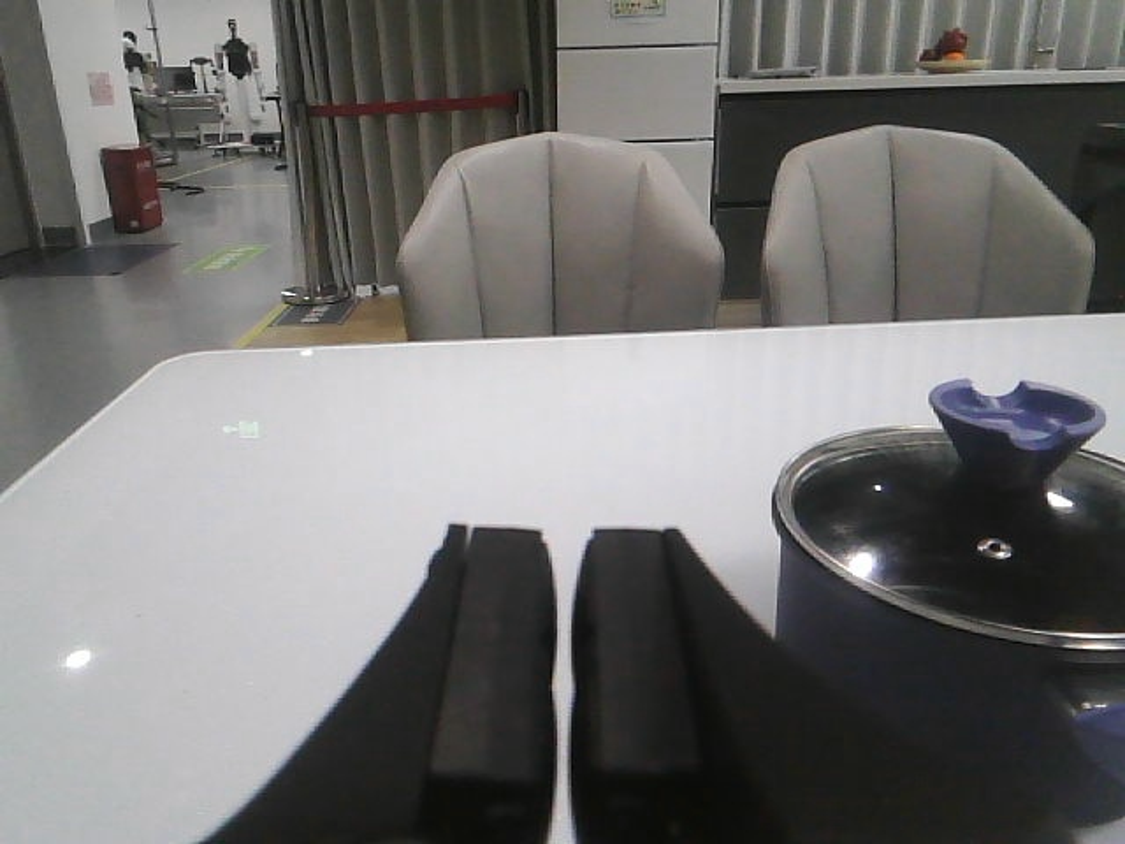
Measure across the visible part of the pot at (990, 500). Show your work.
Physical size ≈ 13.9 cm
Opposite edges: (949, 382), (949, 751)
Size in pixels = 751 - 382 = 369 px
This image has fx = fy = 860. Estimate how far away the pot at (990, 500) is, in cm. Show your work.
Distance = focal length × physical size / size in pixels = 860 × 13.9 / 369 = 32.4 cm
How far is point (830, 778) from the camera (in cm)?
6.7
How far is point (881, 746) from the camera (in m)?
0.072
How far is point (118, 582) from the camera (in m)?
0.486
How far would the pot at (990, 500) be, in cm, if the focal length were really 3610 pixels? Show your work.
Distance = focal length × physical size / size in pixels = 3610 × 13.9 / 369 = 136.0 cm
